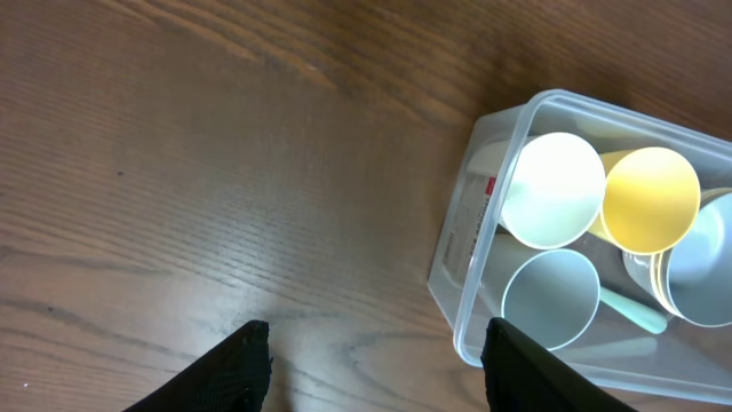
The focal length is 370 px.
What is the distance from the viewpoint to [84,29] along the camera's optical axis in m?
0.259

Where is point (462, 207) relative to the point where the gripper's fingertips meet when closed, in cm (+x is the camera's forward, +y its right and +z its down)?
(20.0, 7.5, -3.3)

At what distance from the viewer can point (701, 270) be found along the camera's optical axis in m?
0.355

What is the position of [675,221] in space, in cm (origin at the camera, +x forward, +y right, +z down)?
(26.6, 22.2, 1.0)

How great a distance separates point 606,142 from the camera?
275 millimetres

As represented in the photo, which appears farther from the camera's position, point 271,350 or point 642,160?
point 271,350

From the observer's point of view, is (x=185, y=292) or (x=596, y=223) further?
(x=185, y=292)

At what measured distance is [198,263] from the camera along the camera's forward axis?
0.303m

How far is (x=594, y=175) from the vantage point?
246 mm

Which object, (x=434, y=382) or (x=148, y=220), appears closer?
(x=148, y=220)

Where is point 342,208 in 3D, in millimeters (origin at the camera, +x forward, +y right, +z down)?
(315, -22, 1)

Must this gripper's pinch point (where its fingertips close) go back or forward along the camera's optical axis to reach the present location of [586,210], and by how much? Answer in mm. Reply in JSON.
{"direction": "forward", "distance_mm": 156}

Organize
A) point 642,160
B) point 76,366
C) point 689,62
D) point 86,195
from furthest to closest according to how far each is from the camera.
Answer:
point 689,62, point 76,366, point 86,195, point 642,160

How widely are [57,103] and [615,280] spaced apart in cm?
51.1

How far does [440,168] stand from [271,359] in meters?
0.225

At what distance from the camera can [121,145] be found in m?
0.277

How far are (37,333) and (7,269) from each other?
56 mm

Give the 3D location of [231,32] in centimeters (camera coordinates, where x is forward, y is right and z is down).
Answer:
(27.5, -10.2, -13.0)

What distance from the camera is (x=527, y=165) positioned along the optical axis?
0.241 metres

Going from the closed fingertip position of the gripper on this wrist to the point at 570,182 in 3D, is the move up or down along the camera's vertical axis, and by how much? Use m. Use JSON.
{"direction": "up", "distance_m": 0.050}

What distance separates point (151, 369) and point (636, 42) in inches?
20.16

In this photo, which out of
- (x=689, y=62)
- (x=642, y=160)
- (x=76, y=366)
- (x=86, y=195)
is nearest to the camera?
(x=642, y=160)

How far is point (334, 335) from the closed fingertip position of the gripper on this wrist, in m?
0.255

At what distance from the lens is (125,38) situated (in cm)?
26.5

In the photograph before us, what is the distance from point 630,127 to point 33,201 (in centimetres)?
42.5

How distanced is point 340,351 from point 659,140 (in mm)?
299

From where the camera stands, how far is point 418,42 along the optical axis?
29.9cm
